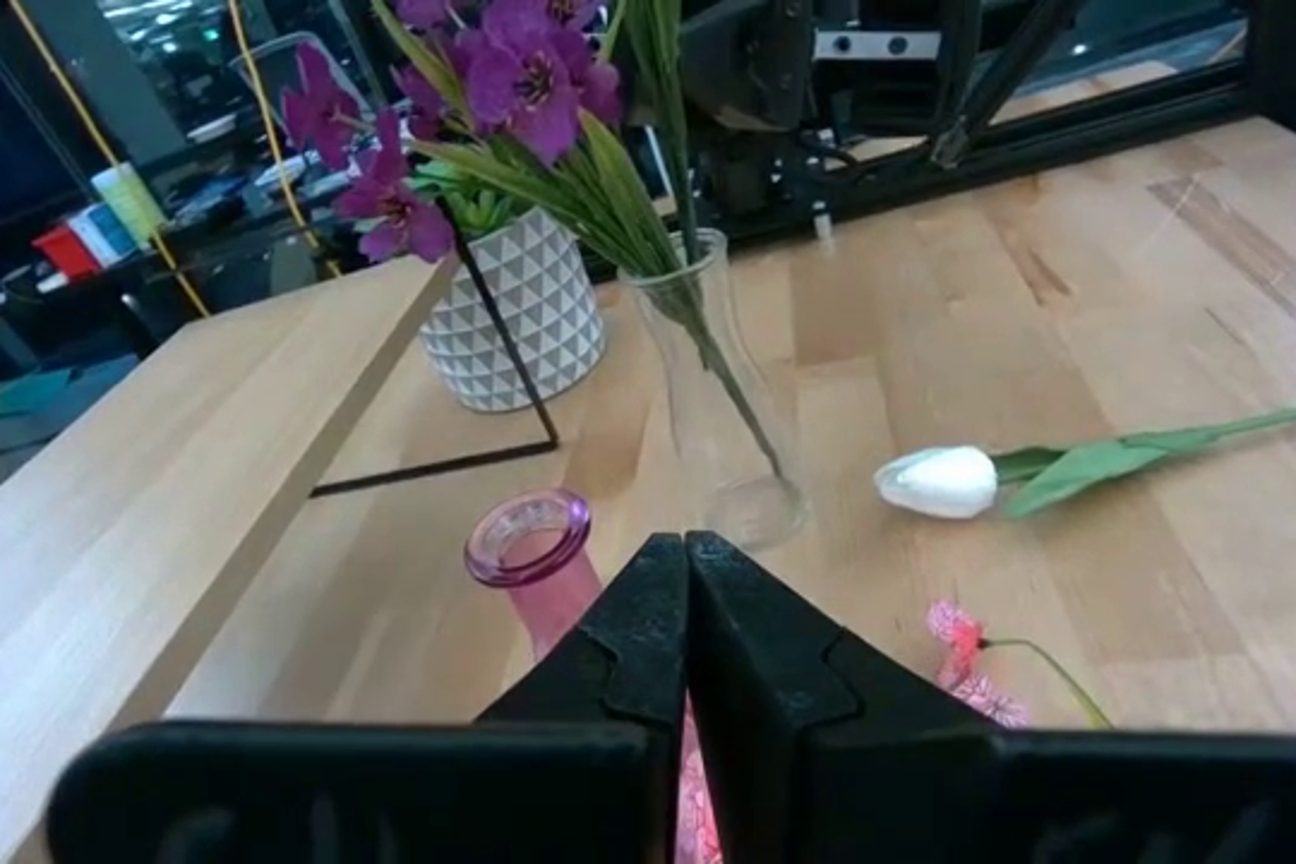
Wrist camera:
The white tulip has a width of 1 inch.
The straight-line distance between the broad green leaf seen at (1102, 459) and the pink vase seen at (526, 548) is 10 inches.
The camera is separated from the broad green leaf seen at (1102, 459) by 13 inches.
